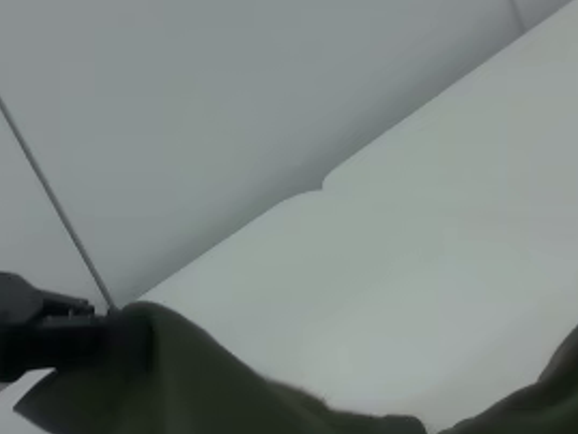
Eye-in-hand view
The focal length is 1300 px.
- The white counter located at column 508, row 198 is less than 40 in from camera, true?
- Yes
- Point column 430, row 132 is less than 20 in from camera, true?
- No
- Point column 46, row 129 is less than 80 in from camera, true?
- Yes
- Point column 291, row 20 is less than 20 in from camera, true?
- No
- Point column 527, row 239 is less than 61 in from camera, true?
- Yes
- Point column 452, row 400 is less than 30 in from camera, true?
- Yes
